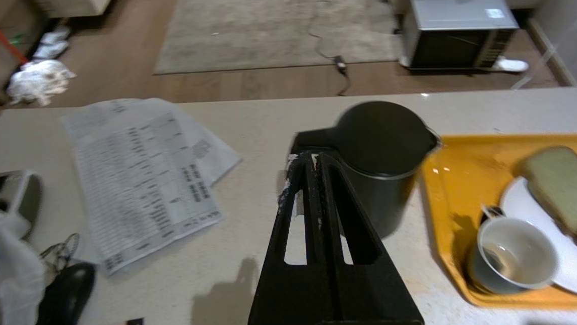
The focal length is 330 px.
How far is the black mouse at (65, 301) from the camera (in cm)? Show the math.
True size ≈ 6.0 cm
Edges: (44, 292), (83, 309)
Apparent size = √((83 - 44)² + (309 - 292)²) = 43 px
Distance = focal length · true size / apparent size = 330 · 6.0 / 43 = 46.0 cm
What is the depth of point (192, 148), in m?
0.631
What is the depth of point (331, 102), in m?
0.676
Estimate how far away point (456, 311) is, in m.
0.449
